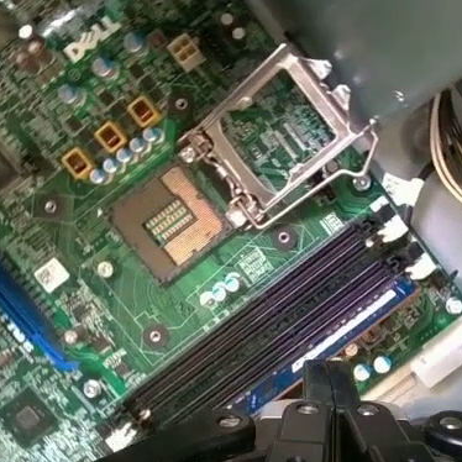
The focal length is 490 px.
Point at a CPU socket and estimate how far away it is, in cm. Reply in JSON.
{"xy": [171, 219], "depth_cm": 21.9}
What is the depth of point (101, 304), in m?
0.222
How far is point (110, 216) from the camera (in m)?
0.216
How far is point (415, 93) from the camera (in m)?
0.141
